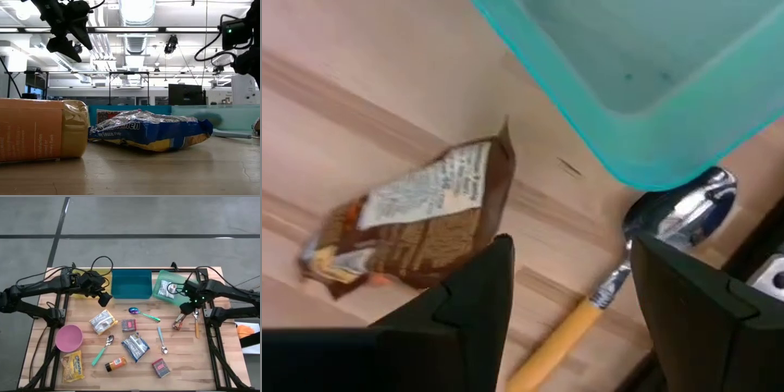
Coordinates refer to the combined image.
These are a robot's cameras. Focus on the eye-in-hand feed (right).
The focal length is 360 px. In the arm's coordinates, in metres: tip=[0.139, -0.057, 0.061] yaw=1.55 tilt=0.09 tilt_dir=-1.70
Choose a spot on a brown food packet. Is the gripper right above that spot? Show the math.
Brown food packet: at (413, 222)
Spot straight below the gripper: (581, 181)
Gap right in the image ≈ -0.069 m
Gap up in the image ≈ -0.006 m
Image right, in the arm's axes = (cos(yaw), sin(yaw)) = (cos(1.55), sin(1.55)) = (0.021, 1.000)
Image up, in the arm's axes = (-sin(yaw), cos(yaw)) = (-1.000, 0.021)
Move = gap right · image right + gap up · image up = -0.069 · (0.021, 1.000) + (-0.006) · (-1.000, 0.021) = (0.005, -0.069) m
Goal = tip + move = (0.139, -0.057) + (0.005, -0.069) = (0.144, -0.126) m
Length of the move = √(0.005² + (-0.069)²) = 0.069 m
Lined up (within 0.02 m)? 0.069 ≥ 0.02, so no
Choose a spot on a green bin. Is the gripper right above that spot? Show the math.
Green bin: at (691, 75)
Spot straight below the gripper: (581, 181)
Gap right in the image ≈ 0.046 m
Gap up in the image ≈ 0.051 m
Image right, in the arm's axes = (cos(yaw), sin(yaw)) = (cos(1.55), sin(1.55)) = (0.021, 1.000)
Image up, in the arm's axes = (-sin(yaw), cos(yaw)) = (-1.000, 0.021)
Move = gap right · image right + gap up · image up = 0.046 · (0.021, 1.000) + 0.051 · (-1.000, 0.021) = (-0.050, 0.047) m
Goal = tip + move = (0.139, -0.057) + (-0.050, 0.047) = (0.089, -0.010) m
Length of the move = √((-0.050)² + 0.047²) = 0.069 m
Lined up (within 0.02 m)? 0.069 ≥ 0.02, so no
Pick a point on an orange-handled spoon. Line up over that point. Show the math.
Orange-handled spoon: at (610, 287)
Spot straight below the gripper: (581, 181)
Gap right in the image ≈ 0.018 m
Gap up in the image ≈ -0.060 m
Image right, in the arm's axes = (cos(yaw), sin(yaw)) = (cos(1.55), sin(1.55)) = (0.021, 1.000)
Image up, in the arm's axes = (-sin(yaw), cos(yaw)) = (-1.000, 0.021)
Move = gap right · image right + gap up · image up = 0.018 · (0.021, 1.000) + (-0.060) · (-1.000, 0.021) = (0.060, 0.017) m
Goal = tip + move = (0.139, -0.057) + (0.060, 0.017) = (0.199, -0.040) m
Length of the move = √(0.060² + 0.017²) = 0.062 m
Lined up before moving (within 0.02 m)? 0.062 ≥ 0.02, so no
